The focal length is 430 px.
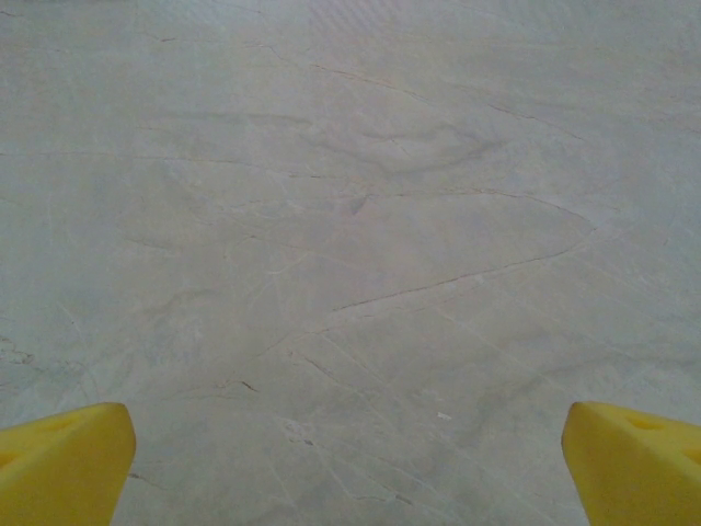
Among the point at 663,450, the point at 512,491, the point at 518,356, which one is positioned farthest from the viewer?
the point at 518,356

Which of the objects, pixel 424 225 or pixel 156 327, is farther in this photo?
pixel 424 225

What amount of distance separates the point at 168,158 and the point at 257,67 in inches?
3.33

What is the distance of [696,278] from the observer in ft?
0.555

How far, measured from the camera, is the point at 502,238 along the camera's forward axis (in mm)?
179

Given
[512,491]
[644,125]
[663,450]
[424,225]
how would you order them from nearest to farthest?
[663,450]
[512,491]
[424,225]
[644,125]

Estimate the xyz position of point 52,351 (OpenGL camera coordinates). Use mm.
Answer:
(-102, -30, -148)

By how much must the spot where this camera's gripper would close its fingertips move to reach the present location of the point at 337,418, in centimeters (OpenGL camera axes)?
(-0.3, -1.4, -4.4)

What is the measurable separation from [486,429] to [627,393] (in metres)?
0.051

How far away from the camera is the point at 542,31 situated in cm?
27.7

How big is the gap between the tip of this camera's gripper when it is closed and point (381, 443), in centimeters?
4.6

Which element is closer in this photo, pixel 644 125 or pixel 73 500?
pixel 73 500

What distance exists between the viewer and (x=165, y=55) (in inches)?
10.00

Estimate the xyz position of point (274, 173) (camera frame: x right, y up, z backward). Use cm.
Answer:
(-3.2, 4.2, -19.9)

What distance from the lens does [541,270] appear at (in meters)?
0.170

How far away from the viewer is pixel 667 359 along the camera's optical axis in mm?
149

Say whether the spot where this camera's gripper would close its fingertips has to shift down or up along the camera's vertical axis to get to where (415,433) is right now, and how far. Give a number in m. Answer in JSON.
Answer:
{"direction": "down", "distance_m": 0.018}

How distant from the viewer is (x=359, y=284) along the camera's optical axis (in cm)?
16.5

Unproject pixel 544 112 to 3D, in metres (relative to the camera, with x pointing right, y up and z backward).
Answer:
(0.107, 0.081, -0.229)

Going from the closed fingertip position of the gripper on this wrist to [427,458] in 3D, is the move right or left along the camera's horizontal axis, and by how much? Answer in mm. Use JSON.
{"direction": "right", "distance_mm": 25}

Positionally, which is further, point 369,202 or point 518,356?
point 369,202

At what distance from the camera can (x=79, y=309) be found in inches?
6.20

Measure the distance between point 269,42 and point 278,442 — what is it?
0.234 metres

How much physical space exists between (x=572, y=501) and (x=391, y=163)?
14.8cm

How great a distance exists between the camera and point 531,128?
0.723ft

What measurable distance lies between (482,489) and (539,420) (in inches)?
1.17

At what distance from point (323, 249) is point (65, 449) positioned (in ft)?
0.380
